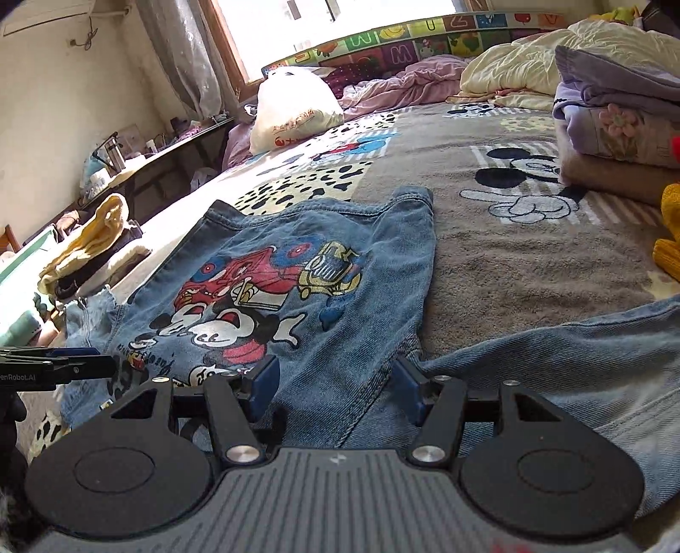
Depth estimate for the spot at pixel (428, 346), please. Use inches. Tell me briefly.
Along the camera's viewing axis, the spot at pixel (428, 346) is 7.3 inches out.

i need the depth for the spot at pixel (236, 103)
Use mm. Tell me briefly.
The distance between the lens and the spot at pixel (236, 103) is 1677 millimeters.

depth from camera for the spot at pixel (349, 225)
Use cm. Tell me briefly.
The distance from the camera to the spot at pixel (349, 225) is 32.1 centimeters.

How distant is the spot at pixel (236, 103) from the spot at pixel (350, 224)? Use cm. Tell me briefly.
Between the spot at pixel (350, 224) and the spot at pixel (236, 103), the distance is 184.9 centimeters.

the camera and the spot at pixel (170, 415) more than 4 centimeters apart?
Yes.

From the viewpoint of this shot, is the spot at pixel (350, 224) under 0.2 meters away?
No.

